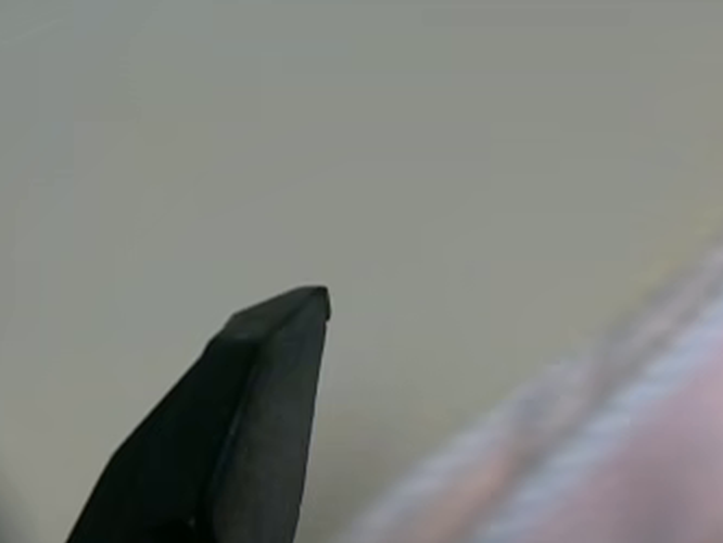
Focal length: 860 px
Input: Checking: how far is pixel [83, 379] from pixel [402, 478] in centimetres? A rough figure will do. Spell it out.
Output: Ten centimetres
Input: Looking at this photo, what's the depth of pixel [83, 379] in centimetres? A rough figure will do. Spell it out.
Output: Twenty-five centimetres
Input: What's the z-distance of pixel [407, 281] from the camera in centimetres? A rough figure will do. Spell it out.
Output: Twenty-five centimetres
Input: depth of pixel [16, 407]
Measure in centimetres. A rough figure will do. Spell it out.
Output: Twenty-five centimetres
